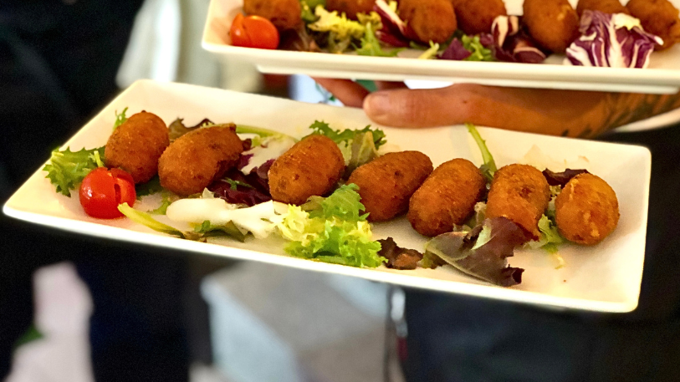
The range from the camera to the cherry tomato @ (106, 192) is 68.7 centimeters.
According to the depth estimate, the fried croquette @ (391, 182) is 70.5 centimeters from the camera.
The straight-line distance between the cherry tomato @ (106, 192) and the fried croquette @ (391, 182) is 15.2 centimeters.
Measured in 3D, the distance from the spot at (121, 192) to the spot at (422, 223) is 16.3 centimeters.
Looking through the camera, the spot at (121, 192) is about 69.4 centimeters away.
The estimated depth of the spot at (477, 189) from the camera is 71.0 centimeters.
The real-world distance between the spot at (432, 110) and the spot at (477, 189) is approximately 6.2 centimeters.
